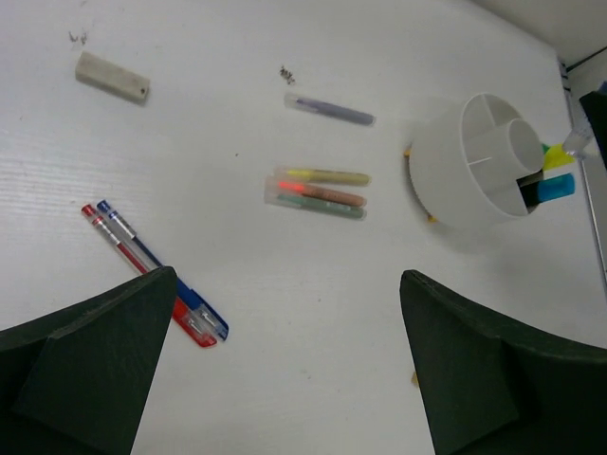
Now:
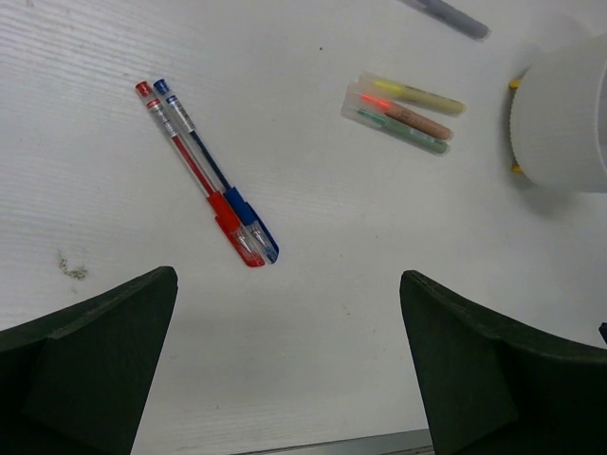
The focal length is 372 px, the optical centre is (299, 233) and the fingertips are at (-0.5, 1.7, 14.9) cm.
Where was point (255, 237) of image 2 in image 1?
[204, 319]
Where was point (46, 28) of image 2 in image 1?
[3, 179]
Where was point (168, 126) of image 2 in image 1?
[112, 236]
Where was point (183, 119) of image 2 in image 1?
[125, 229]
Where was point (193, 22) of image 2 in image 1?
[126, 153]
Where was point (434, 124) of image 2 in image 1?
[348, 195]
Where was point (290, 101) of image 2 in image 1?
[218, 199]
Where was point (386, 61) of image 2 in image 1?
[294, 154]
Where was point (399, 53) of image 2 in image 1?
[304, 146]
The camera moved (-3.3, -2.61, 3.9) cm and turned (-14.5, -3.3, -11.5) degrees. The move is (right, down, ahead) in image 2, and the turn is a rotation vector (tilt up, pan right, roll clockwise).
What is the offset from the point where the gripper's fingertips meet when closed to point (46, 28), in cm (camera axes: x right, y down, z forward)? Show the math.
In image 1: (3, 179)
Lens distortion: small
With the camera's turn undone = (3, 179) rotated by (14.5, 3.3, 11.5) degrees = (38, 21)
Disparity in x = 38 - 46 = -8 px, too small to triangulate
Depth ~ 21.3 cm
Right of the camera ~ -14.7 cm
Down from the camera ~ -11.9 cm
Offset = (right, down, depth) - fingertips = (-14.7, -11.9, 21.3) - (-0.5, 1.7, 14.9) = (-14.2, -13.6, 6.4) cm
Would the fingertips close on that exact spot? no
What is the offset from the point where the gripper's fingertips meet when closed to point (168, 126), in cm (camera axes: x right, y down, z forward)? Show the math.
In image 1: (112, 236)
Lens distortion: small
With the camera's turn undone = (112, 236) rotated by (14.5, 3.3, 11.5) degrees = (143, 105)
Disparity in x = 143 - 168 = -25 px
Pixels from centre = 143 - 299 = -156 px
Depth = (focal length * move right - pixels from centre * move ahead) / disparity = (372 * (-3.3) - (-156) * 3.9) / (-25) = (-1227.6 - (-608.4)) / (-25) = -619.2 / (-25) = 24.8 cm
Right of the camera = (x - centre x) * depth / focal length = (168 - 299) * 24.8 / 372 = -8.7 cm
Down from the camera = (y - centre y) * depth / focal length = (126 - 233) * 24.8 / 372 = -7.1 cm
Offset = (right, down, depth) - fingertips = (-8.7, -7.1, 24.8) - (-0.5, 1.7, 14.9) = (-8.2, -8.8, 9.9) cm
Would the fingertips close on that exact spot? no
